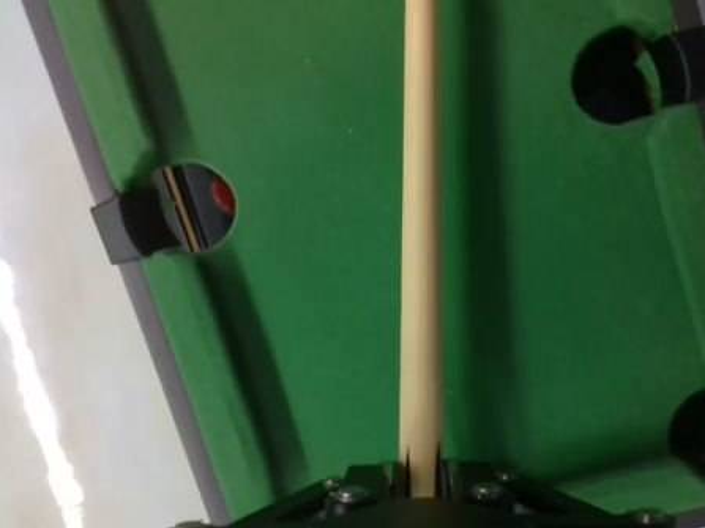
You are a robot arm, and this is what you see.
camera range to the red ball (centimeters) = 28.8
